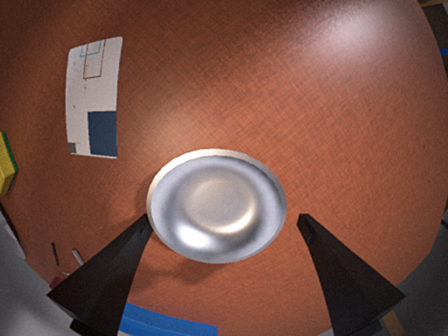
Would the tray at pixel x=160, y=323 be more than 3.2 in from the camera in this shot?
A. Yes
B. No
A.
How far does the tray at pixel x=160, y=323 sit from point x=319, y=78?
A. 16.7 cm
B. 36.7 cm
B.
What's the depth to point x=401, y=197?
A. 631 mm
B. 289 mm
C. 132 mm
C.
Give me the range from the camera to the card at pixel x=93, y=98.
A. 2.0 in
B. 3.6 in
B.
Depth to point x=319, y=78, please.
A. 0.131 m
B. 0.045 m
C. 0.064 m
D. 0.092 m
D.
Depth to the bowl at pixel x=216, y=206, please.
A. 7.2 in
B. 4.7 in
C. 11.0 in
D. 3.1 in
B.
